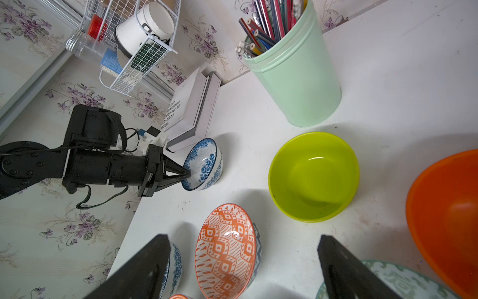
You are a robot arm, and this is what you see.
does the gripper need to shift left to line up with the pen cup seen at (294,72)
no
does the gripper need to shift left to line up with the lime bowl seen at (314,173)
no
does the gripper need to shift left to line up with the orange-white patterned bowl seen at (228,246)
yes
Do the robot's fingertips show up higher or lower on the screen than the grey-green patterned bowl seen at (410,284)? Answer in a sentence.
In the photo, the robot's fingertips appear higher than the grey-green patterned bowl seen at (410,284).
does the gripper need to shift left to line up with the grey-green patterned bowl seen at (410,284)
no
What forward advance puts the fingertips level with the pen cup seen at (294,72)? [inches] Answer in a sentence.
Looking down the gripper's axis, the fingertips are behind the pen cup seen at (294,72) by 7.0 inches.
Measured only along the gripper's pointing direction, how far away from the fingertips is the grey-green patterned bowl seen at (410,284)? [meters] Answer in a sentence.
To be level with the grey-green patterned bowl seen at (410,284), the gripper must still advance 0.012 meters.
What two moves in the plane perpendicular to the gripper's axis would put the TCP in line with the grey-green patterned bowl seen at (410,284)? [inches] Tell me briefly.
It's 5.3 inches to the right and 2.4 inches down.
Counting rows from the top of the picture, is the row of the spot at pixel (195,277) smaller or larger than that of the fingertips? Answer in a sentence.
The row number is larger for the spot at pixel (195,277).
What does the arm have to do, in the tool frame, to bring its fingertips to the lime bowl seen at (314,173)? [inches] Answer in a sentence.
It's 4.2 inches to the right, 2.1 inches down and 5.7 inches forward in the gripper's frame.
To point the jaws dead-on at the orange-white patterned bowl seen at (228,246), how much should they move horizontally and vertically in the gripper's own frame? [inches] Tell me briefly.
Go 0.9 inches to the left and 6.9 inches down.
